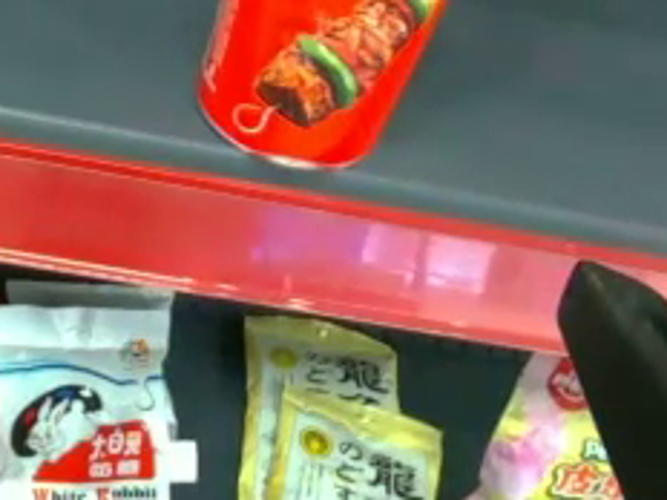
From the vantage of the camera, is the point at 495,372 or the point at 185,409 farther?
the point at 495,372

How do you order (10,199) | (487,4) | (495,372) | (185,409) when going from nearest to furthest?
(10,199)
(487,4)
(185,409)
(495,372)

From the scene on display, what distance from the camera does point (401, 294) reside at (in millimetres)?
342

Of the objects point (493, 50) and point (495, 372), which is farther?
point (495, 372)

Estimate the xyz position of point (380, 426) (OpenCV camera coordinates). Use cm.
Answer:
(3.5, 14.2, 77.3)

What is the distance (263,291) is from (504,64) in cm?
15.2

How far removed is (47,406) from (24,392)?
20mm

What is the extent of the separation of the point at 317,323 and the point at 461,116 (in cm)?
48.2

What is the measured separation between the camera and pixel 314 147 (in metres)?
0.319

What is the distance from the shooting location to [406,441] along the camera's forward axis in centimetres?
77.4

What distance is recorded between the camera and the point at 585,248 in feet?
1.160

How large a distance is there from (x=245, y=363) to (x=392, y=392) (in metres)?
0.123

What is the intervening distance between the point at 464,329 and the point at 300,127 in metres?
0.097

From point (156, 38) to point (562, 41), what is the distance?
0.182 meters

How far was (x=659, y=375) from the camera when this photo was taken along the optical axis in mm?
129

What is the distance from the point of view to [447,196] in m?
0.339

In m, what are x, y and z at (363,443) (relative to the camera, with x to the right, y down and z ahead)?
(0.022, 0.153, 0.753)

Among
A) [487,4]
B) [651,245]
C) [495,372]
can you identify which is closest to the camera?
[651,245]

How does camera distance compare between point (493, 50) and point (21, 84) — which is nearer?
point (21, 84)

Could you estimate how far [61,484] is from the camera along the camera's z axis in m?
0.626

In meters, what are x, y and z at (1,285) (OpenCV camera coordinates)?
(-0.274, 0.029, 0.754)

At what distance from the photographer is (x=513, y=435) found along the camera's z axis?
25.89 inches

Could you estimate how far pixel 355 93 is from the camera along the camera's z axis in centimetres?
30.6
